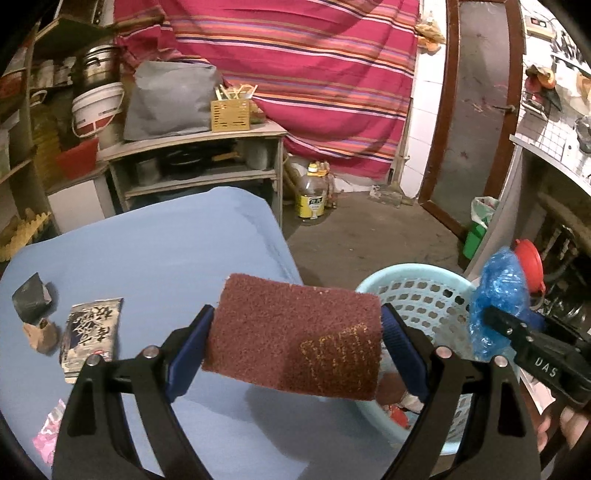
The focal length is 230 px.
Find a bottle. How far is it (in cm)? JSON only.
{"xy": [313, 187], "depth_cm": 119.9}
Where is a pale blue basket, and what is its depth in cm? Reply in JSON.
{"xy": [431, 299], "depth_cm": 29.6}
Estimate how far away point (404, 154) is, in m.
1.54
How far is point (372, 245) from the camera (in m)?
1.18
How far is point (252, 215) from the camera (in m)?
0.40
